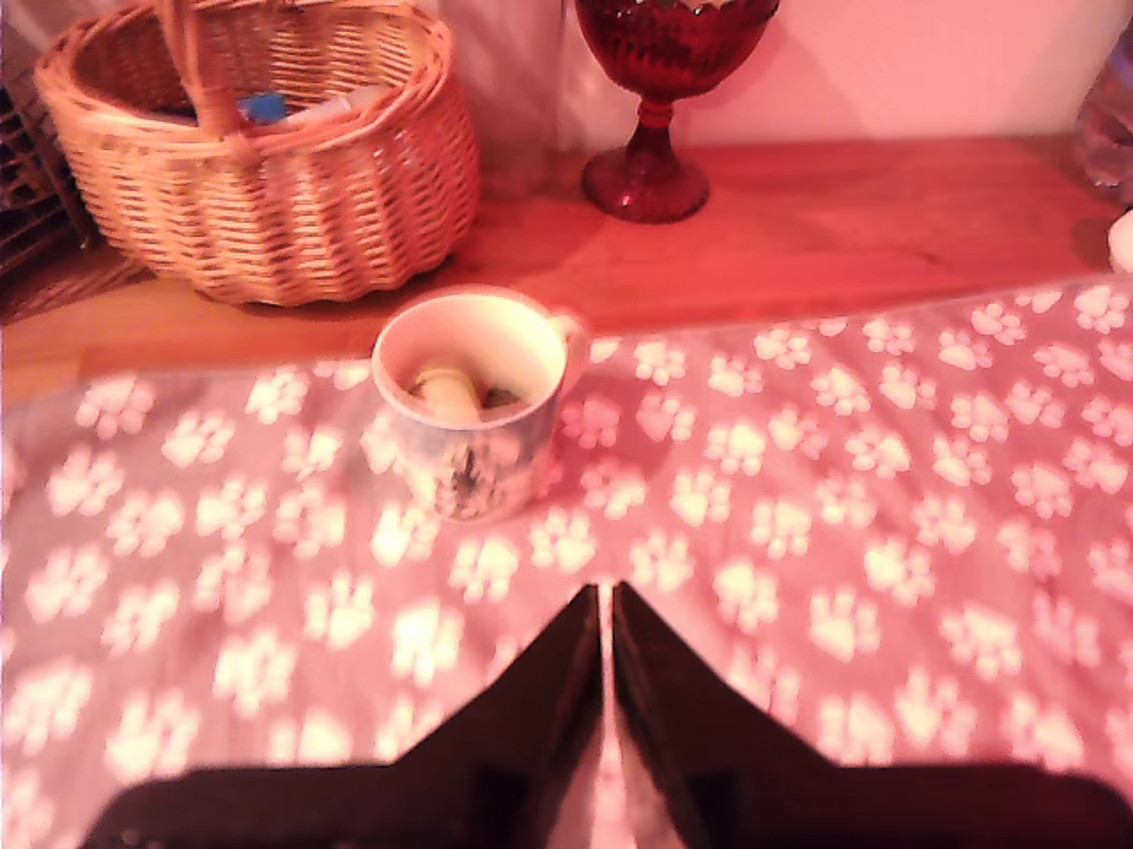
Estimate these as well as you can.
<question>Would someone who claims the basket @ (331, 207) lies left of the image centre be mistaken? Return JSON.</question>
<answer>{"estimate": "no"}</answer>
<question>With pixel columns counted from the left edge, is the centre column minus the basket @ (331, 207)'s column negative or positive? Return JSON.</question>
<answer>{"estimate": "positive"}</answer>
